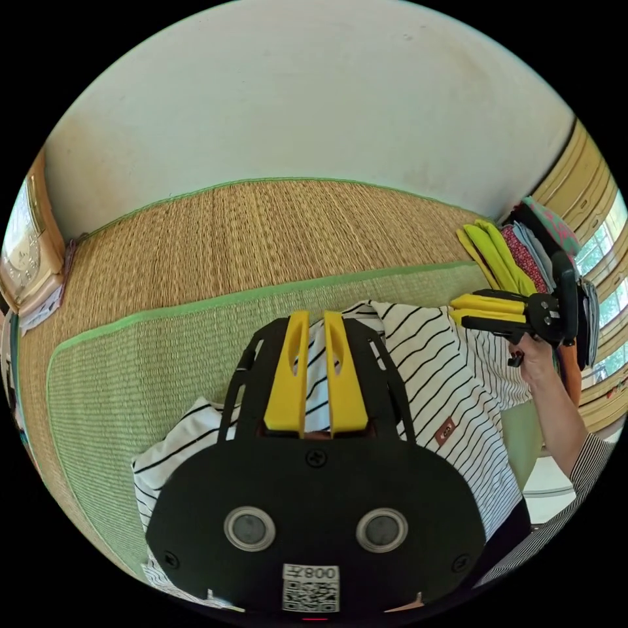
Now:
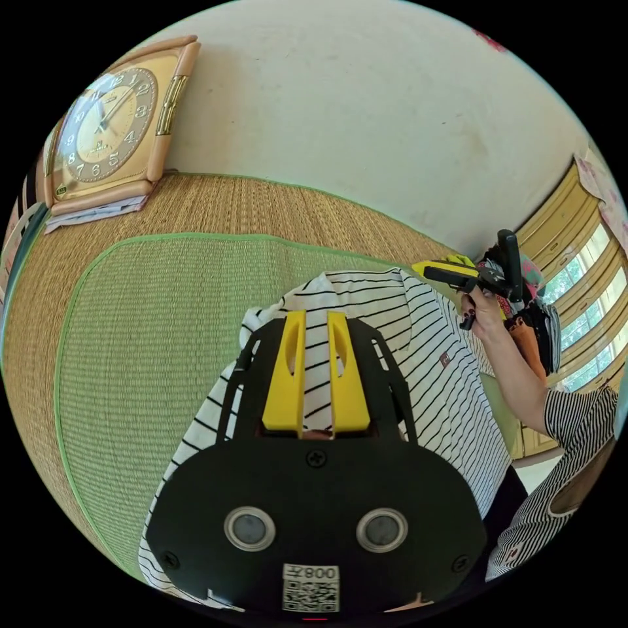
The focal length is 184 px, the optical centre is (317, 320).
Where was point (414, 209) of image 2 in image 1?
[406, 166]
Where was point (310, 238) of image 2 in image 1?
[198, 282]
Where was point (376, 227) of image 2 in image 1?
[341, 208]
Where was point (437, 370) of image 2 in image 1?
hidden
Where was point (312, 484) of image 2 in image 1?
on the gripper
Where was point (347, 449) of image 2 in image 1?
on the gripper
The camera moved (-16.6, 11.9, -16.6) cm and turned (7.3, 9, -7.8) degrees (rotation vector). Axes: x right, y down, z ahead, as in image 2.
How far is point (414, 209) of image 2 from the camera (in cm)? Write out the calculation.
In image 1: (406, 166)
Lens distortion: too large to triangulate
Depth ~ 60.8 cm
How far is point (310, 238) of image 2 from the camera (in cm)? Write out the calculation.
In image 1: (198, 282)
Lens distortion: too large to triangulate
Depth ~ 35.4 cm
